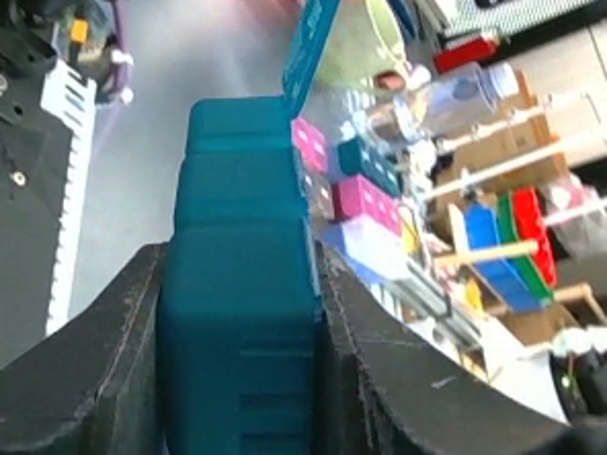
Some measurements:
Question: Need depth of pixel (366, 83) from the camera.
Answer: 902 millimetres

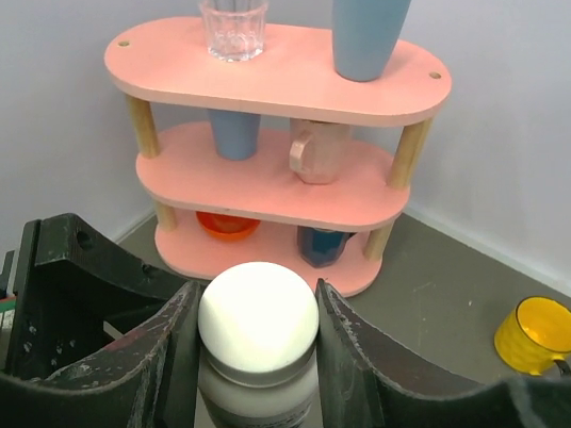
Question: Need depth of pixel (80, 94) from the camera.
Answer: 603 millimetres

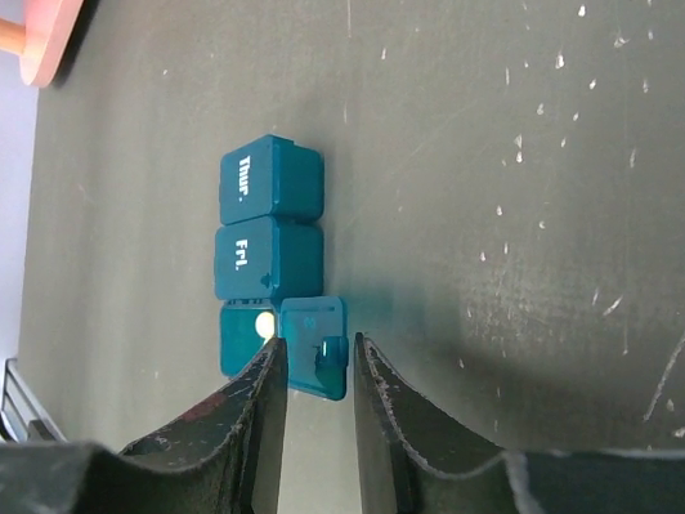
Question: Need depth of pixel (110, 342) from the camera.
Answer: 359 millimetres

